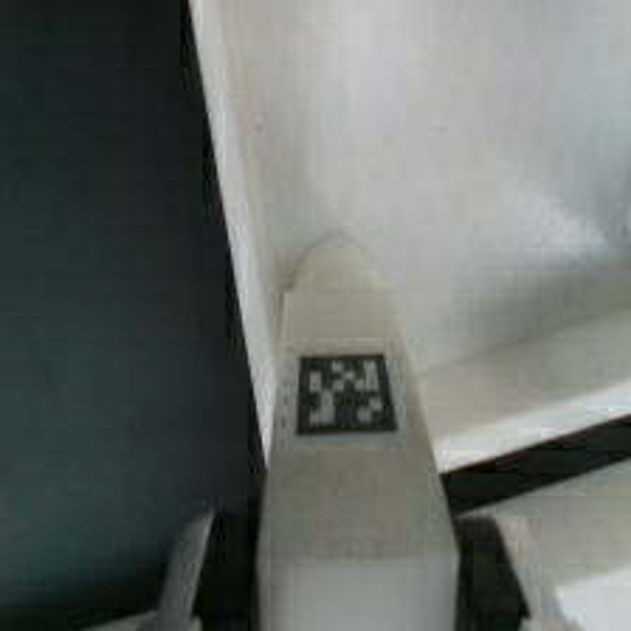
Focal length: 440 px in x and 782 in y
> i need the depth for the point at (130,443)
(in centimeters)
16.9 centimeters.
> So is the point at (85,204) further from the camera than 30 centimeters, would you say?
No.
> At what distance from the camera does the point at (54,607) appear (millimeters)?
184 millimeters.
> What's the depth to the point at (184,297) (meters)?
0.157 meters.
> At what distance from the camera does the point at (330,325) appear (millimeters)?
99 millimeters.
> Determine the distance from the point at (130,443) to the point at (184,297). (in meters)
0.041 meters.
